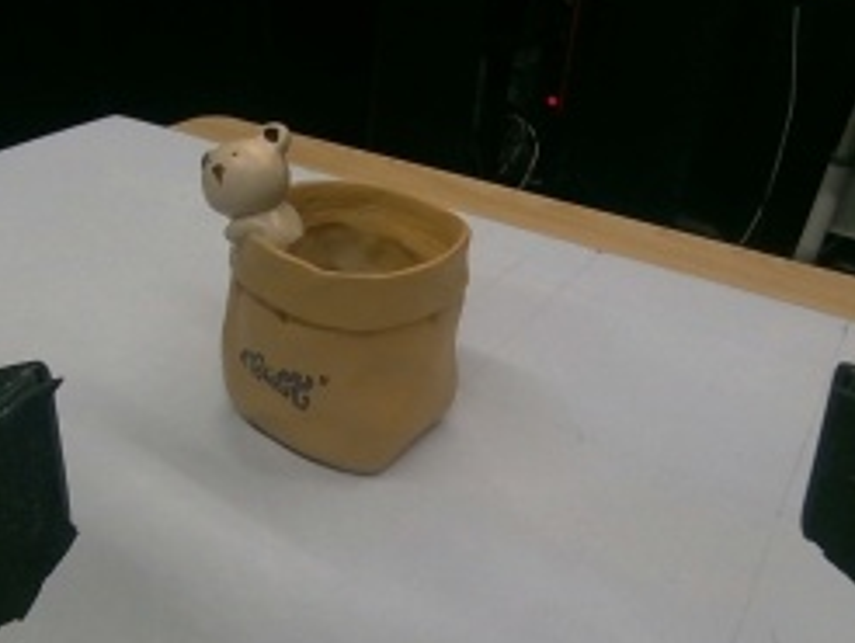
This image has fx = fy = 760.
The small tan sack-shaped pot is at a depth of 9 in.
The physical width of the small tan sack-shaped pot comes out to 3 in.
